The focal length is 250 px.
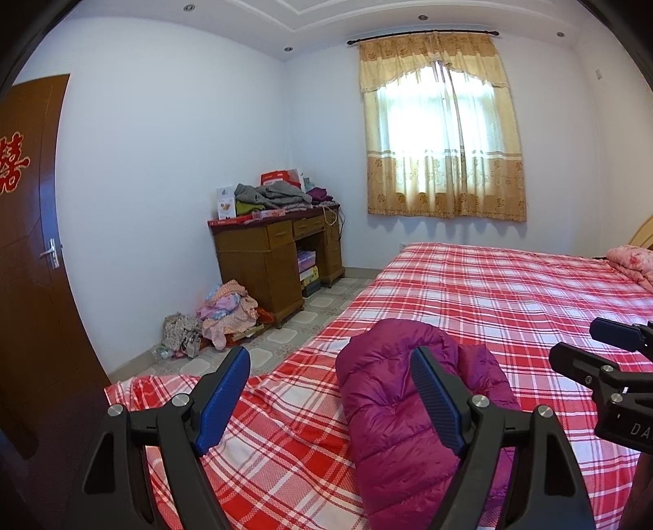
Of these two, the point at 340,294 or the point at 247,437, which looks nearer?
the point at 247,437

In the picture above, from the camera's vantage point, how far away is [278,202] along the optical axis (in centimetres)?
194.3

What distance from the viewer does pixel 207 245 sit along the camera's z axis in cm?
180.3

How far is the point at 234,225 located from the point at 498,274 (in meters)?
1.647

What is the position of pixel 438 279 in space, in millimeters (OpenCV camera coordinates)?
(364, -1, 820)

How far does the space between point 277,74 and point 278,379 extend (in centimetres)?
317.8

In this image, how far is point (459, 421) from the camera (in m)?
0.066

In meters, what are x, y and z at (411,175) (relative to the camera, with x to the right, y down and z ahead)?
(0.736, -0.968, 2.142)

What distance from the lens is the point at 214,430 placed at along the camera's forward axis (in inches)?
2.76

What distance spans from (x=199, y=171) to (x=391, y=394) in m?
2.003

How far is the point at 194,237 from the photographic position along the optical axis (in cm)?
168.6

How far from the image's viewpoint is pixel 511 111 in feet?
4.799

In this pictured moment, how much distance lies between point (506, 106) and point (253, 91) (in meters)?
2.441

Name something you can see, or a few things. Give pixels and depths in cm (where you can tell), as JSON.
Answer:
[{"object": "pink quilt", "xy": [633, 261]}, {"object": "jacket", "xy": [392, 408], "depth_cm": 27.9}]

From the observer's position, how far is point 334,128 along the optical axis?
234.4 centimetres

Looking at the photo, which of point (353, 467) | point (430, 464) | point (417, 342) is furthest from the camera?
point (417, 342)

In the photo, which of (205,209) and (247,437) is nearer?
(247,437)

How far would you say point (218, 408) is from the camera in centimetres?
7.7
